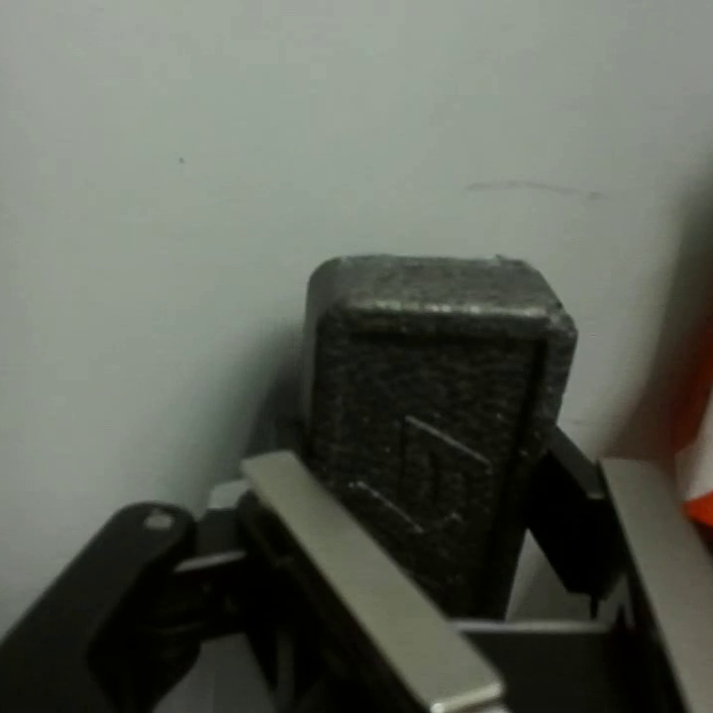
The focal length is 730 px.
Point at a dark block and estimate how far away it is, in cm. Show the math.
Position in the image: (439, 335)
Edge pixels: (306, 425), (544, 441)
Span in pixels = sqrt((544 - 306)**2 + (441 - 425)**2) = 239 px
Physical span ~ 4.8 cm
Distance = focal length * physical span / span in pixels = 730 * 4.8 / 239 = 14.7 cm
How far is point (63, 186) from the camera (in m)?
0.16
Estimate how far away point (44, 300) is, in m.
0.18
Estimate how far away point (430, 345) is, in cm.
13.8
